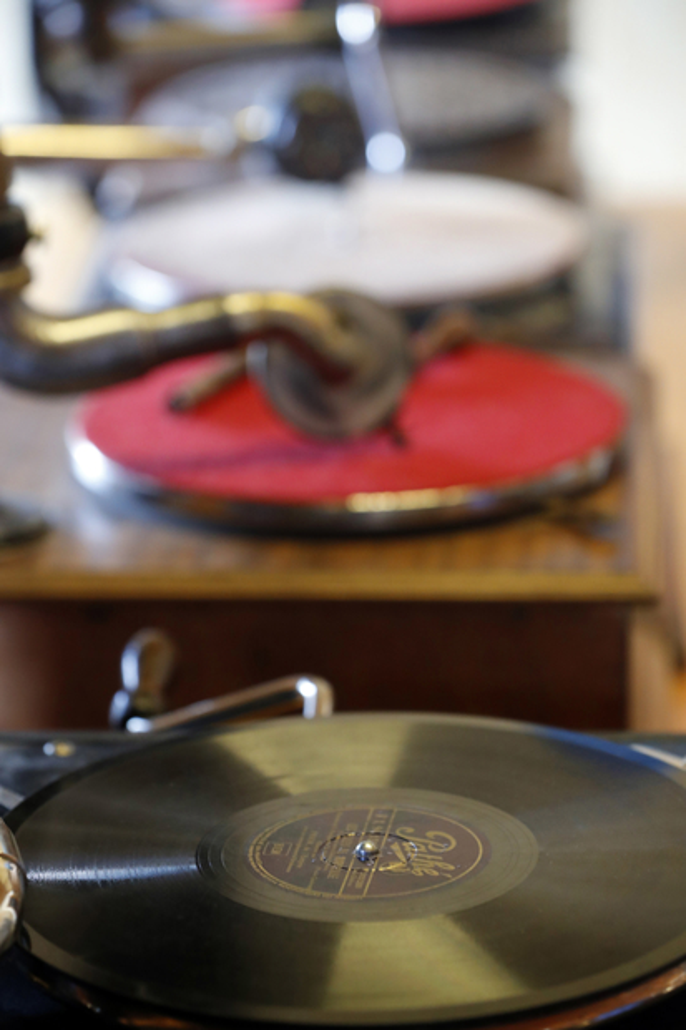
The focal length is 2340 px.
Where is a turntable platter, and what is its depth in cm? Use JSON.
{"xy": [369, 477], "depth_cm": 103.1}
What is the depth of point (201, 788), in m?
0.704
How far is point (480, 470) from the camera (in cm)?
103.5
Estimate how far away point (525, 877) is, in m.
0.658
